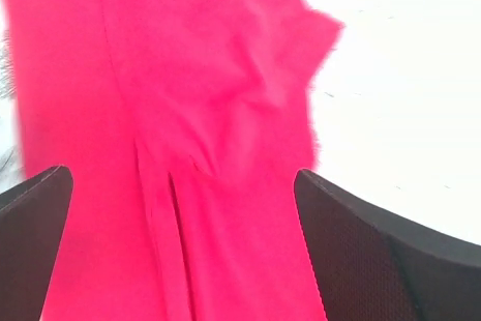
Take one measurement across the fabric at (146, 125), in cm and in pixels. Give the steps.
True size ≈ 20.9 cm
Endpoints: (21, 125), (309, 125)
Size in the image = 309 - 21 = 288 px
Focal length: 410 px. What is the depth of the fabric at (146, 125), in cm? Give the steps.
Depth = focal length × true size / size in the image = 410 × 20.9 / 288 = 29.8 cm
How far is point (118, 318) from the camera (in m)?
0.268
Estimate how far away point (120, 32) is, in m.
0.275
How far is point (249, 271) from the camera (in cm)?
29.6
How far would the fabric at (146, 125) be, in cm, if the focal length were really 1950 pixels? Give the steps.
Depth = focal length × true size / size in the image = 1950 × 20.9 / 288 = 141.5 cm
